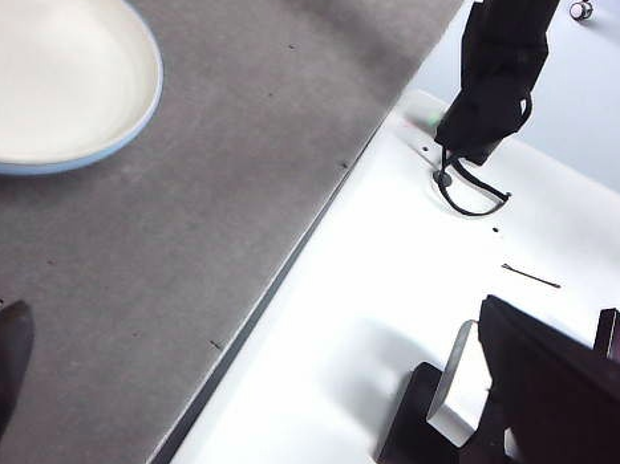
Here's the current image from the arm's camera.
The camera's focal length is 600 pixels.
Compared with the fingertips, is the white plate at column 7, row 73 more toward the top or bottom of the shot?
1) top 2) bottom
1

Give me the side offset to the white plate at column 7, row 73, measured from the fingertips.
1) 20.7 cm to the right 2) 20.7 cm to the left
2

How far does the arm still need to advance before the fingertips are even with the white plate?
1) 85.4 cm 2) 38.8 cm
2

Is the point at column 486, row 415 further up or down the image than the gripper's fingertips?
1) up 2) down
2

